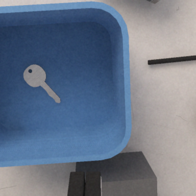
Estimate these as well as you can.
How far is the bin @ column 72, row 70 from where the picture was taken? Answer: About 25.2 centimetres.
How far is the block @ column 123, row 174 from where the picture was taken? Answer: About 22.6 centimetres.
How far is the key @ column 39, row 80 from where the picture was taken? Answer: About 24.9 centimetres.
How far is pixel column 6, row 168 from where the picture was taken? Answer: About 27.1 centimetres.
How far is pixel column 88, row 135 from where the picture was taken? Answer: About 23.3 centimetres.
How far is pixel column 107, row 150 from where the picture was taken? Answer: About 19.4 centimetres.
